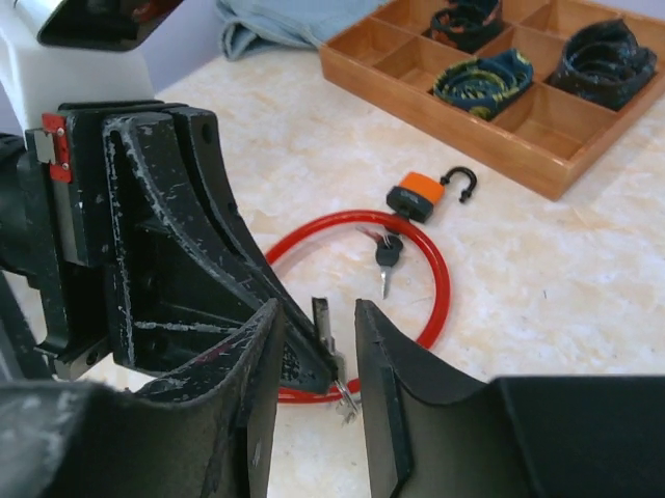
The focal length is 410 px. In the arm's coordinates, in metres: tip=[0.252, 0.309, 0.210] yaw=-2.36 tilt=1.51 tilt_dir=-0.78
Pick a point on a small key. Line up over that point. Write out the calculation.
Small key: at (389, 248)
Going straight down, the gripper lands at: (329, 330)
Offset right in the picture ≈ 0.035 m
Offset up in the picture ≈ 0.159 m
Picture right, in the arm's axes = (cos(yaw), sin(yaw)) = (cos(-2.36), sin(-2.36)) = (-0.710, -0.704)
Picture up, in the arm's axes = (-sin(yaw), cos(yaw)) = (0.704, -0.710)
Move = offset right * picture right + offset up * picture up = 0.035 * (-0.710, -0.704) + 0.159 * (0.704, -0.710) = (0.087, -0.138) m
New position = tip + move = (0.252, 0.309) + (0.087, -0.138) = (0.339, 0.171) m
Distance to move = sqrt(0.087^2 + (-0.138)^2) = 0.163 m
Already lined up (within 0.02 m)? 0.163 >= 0.02, so no
